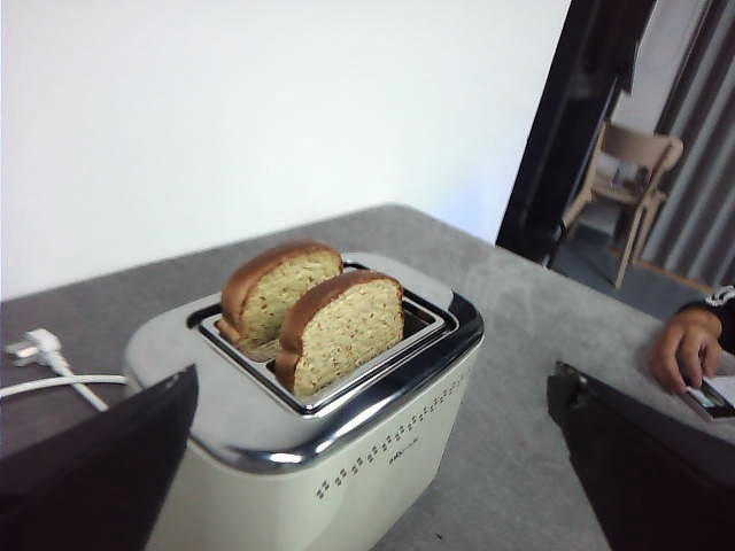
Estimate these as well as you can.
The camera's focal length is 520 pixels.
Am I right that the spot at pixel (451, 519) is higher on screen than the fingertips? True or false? false
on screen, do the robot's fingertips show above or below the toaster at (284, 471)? above
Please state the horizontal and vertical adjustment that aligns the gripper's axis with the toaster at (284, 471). left: 4.6 centimeters, then down: 11.1 centimeters
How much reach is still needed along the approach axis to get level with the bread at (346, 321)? roughly 18.3 centimeters
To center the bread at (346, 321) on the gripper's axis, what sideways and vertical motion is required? left: 1.9 centimeters, then down: 7.1 centimeters
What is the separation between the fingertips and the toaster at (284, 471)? roughly 15.3 centimeters
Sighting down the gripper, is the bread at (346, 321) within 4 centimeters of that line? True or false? false
